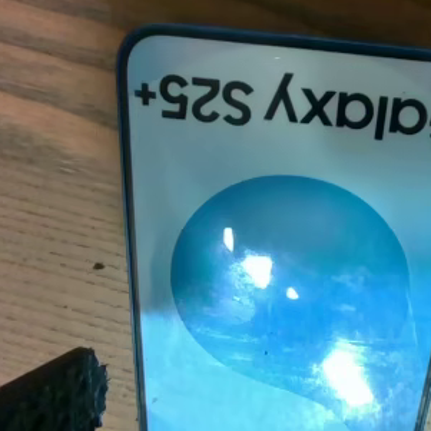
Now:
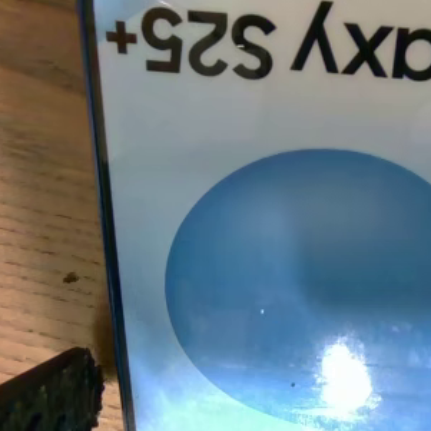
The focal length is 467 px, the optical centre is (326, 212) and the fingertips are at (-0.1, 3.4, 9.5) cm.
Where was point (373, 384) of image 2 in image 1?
[327, 354]
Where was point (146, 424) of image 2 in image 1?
[153, 382]
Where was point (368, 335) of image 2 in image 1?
[323, 316]
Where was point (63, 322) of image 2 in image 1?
[91, 301]
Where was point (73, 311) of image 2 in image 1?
[100, 292]
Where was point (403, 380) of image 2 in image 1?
[350, 351]
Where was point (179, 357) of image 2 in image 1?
[180, 328]
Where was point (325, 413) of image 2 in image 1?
[291, 376]
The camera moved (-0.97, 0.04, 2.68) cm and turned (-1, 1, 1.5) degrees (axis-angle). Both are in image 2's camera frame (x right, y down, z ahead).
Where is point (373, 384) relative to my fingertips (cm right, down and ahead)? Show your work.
Match in image 1: (327, 354)
Lens distortion: small
With the camera's turn undone = (327, 354) rotated by (1, -1, -1.5) degrees = (322, 345)
Parallax in x = 322 - 373 = -51 px
Pixels from centre = 322 - 326 = -4 px
Depth = (focal length × move right - pixels from centre × move ahead) / parallax = (467 × (-0.97) - (-4) × 2.68) / (-51) = (-452.99 - (-10.72)) / (-51) = -442.27 / (-51) = 8.7 cm
Right of the camera = (x - centre x) × depth / focal length = (373 - 326) × 8.7 / 467 = 0.9 cm
Down from the camera = (y - centre y) × depth / focal length = (384 - 212) × 8.7 / 467 = 3.2 cm
From the fingertips = (right, down, depth) - fingertips = (0.9, 3.2, 8.7) - (-0.1, 3.4, 9.5) = (1.0, -0.2, -0.8) cm
Is that point where the fingertips would close? yes
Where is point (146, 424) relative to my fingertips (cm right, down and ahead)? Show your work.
Match in image 1: (153, 382)
Lens distortion: small
With the camera's turn undone = (153, 382) rotated by (1, -1, -1.5) degrees = (149, 378)
Parallax in y = 378 - 424 = -46 px
Pixels from centre = 378 - 212 = 166 px
Depth = (focal length × move down - pixels from centre × move ahead) / parallax = (467 × 0.04 - 166 × 2.68) / (-46) = (18.68 - 444.88) / (-46) = -426.2 / (-46) = 9.3 cm
Right of the camera = (x - centre x) × depth / focal length = (146 - 326) × 9.3 / 467 = -3.6 cm
Down from the camera = (y - centre y) × depth / focal length = (424 - 212) × 9.3 / 467 = 4.2 cm
From the fingertips = (right, down, depth) - fingertips = (-3.6, 4.2, 9.3) - (-0.1, 3.4, 9.5) = (-3.5, 0.8, -0.2) cm
Is that point where the fingertips would close? maybe
